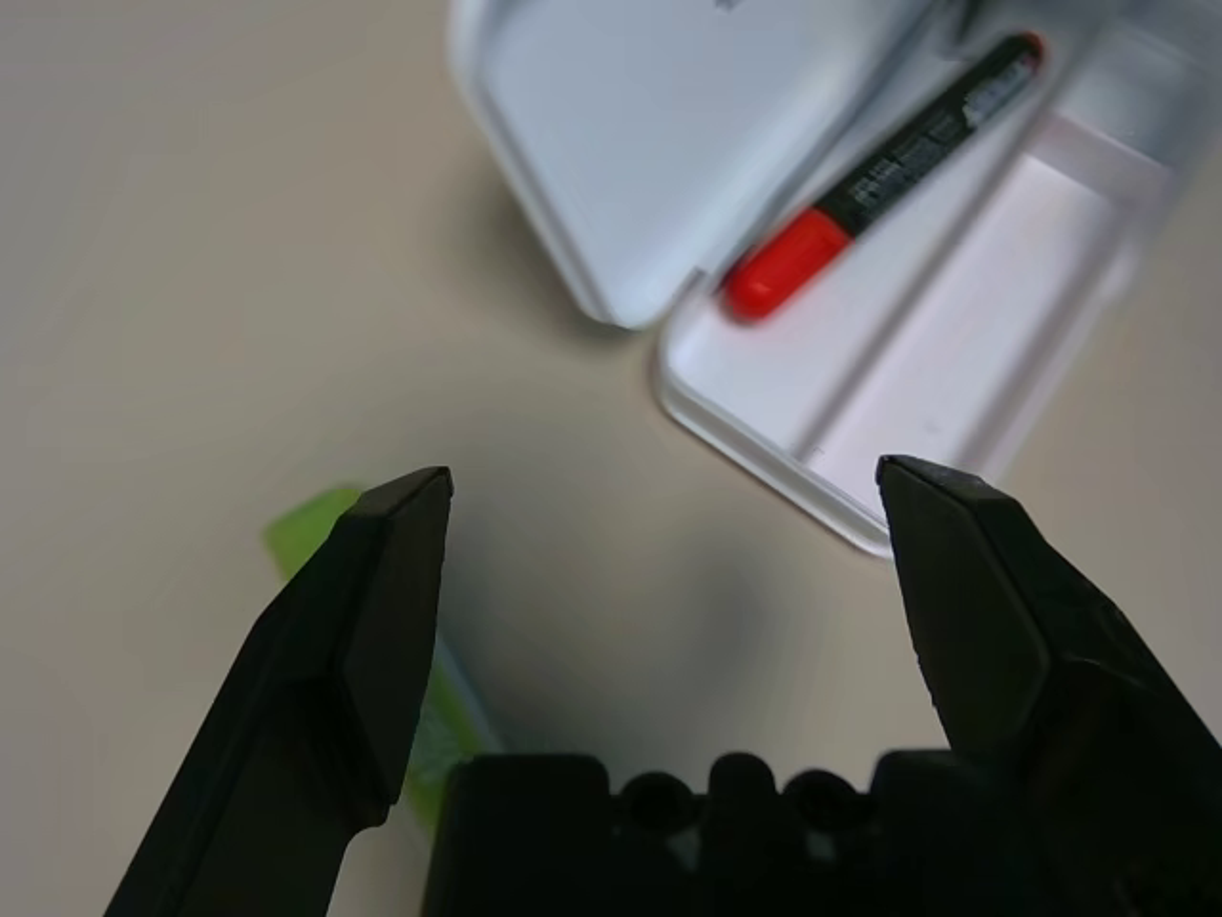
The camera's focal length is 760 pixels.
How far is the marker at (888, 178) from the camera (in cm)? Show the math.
True size ≈ 1.4 cm
Endpoints: (869, 155), (902, 195)
Size in the image = sqrt((902 - 869)^2 + (195 - 155)^2) = 52 px
Depth = focal length * true size / size in the image = 760 * 1.4 / 52 = 20.5 cm
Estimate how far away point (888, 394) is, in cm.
20.2
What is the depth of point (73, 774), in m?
0.17
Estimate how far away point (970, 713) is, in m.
0.09
